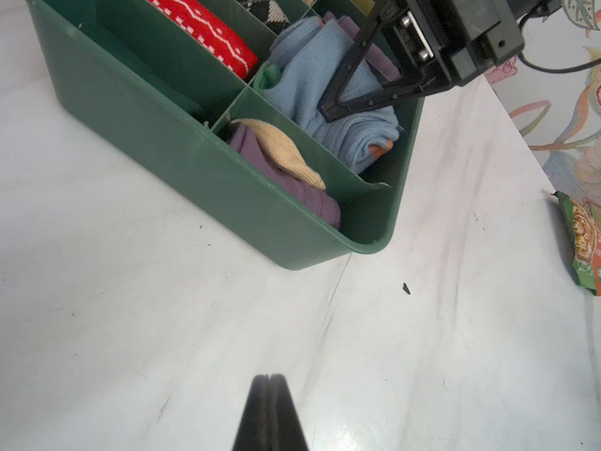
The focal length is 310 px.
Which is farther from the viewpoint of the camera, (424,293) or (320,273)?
(424,293)

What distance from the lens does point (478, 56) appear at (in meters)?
0.174

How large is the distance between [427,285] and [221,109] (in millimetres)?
247

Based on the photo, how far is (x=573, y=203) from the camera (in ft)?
1.669

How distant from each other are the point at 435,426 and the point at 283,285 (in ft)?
0.545

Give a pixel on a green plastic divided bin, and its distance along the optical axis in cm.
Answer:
[129, 108], 15.5 cm

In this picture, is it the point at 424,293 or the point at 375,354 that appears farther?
the point at 424,293

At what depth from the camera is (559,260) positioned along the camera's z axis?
481 mm

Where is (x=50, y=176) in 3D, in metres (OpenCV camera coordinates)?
(-0.156, -0.028, 0.176)

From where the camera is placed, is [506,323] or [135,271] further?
[506,323]

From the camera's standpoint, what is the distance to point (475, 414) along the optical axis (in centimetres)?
29.3

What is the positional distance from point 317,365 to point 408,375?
3.48 inches

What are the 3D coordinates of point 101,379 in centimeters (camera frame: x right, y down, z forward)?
(-10.9, 7.8, 15.9)

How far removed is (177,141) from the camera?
0.160m

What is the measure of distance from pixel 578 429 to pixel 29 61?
0.594m

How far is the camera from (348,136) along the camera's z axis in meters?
0.227

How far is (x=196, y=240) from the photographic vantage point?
8.35 inches

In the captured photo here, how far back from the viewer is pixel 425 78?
19.8 cm
